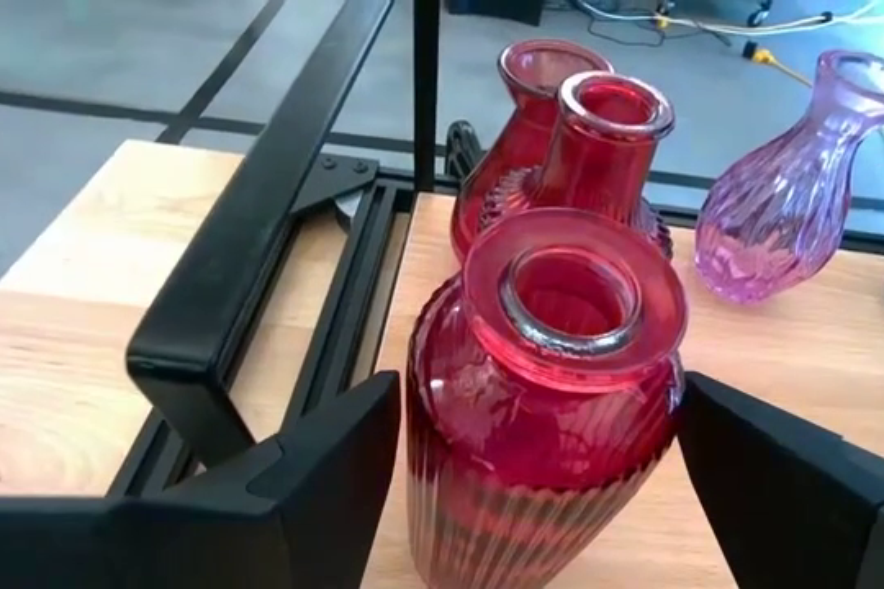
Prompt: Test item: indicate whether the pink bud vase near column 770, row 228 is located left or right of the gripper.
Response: Right

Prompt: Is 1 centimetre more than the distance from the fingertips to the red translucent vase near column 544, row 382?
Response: No

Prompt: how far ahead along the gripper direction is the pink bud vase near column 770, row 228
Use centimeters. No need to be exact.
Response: 13 centimetres

